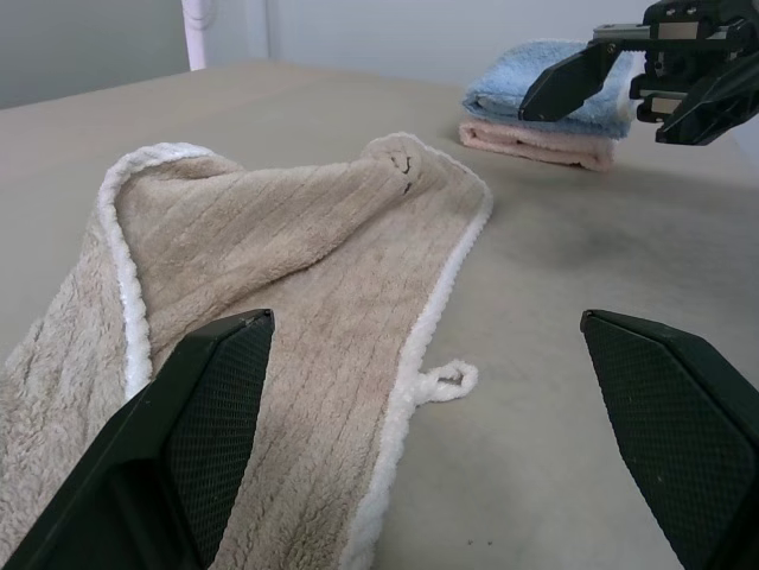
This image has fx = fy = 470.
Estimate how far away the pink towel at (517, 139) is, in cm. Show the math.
Physical size ≈ 15.3 cm
Opposite edges: (459, 130), (612, 156)
Size in the image = √((612 - 459)² + (156 - 130)²) = 155 px
Distance = focal length × physical size / size in the image = 470 × 15.3 / 155 = 46.4 cm
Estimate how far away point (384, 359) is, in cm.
21.1
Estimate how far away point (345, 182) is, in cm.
28.0
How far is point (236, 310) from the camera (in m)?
0.230
